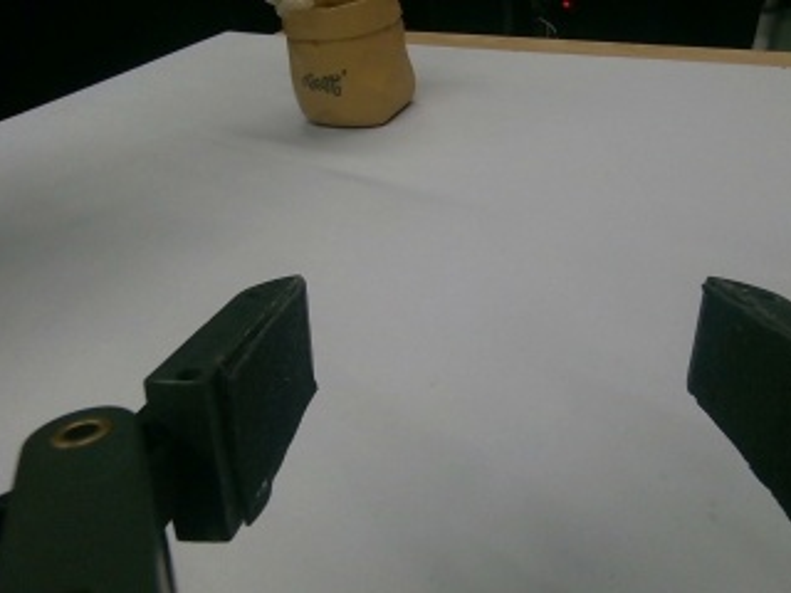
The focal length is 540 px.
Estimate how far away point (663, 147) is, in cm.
28.9
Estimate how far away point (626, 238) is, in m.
0.23
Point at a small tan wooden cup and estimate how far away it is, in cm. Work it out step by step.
Position in the image: (349, 63)
Edges: (291, 70), (405, 48)
Apparent size = √((405 − 291)² + (70 − 48)²) = 116 px
True size ≈ 7.7 cm
Distance from the camera = focal length × true size ÷ apparent size = 540 × 7.7 ÷ 116 = 35.8 cm
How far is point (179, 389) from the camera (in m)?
0.07
